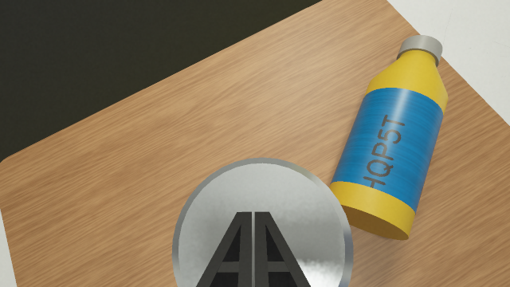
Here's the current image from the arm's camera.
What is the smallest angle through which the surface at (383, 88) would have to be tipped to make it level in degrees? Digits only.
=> 43
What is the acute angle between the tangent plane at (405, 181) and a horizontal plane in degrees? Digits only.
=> 23
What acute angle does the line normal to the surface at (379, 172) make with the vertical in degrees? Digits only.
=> 10
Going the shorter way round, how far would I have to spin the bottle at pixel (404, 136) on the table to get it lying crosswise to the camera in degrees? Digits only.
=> 65
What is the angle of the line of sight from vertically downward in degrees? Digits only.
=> 22
